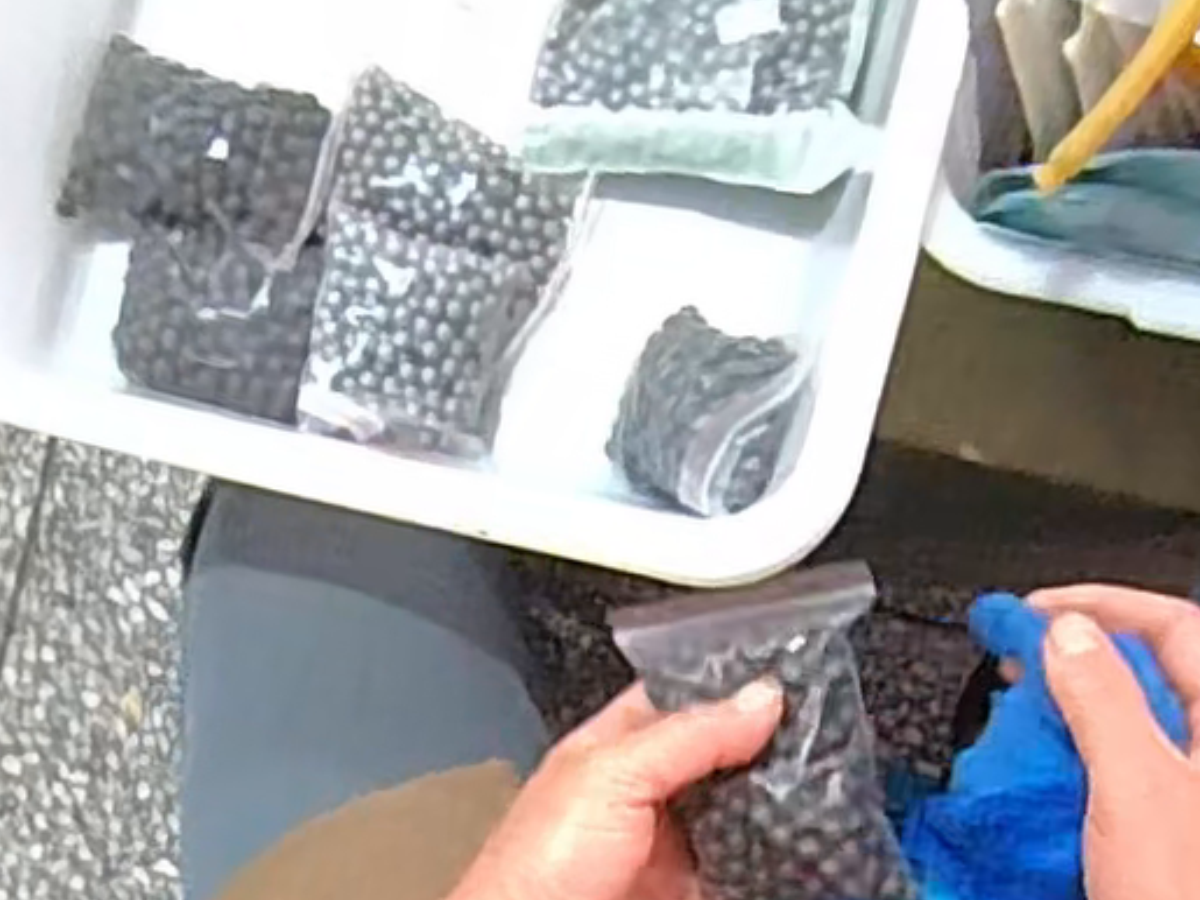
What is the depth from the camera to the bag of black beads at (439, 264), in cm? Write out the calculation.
Opposite edges: (434, 102), (350, 441)
Actual size across the view ~ 13.2 cm
Apparent size = sqrt((434 - 350)**2 + (441 - 102)**2) = 349 px
Focal length ~ 1500 px
Depth = focal length * actual size / apparent size = 1500 * 13.2 / 349 = 56.7 cm
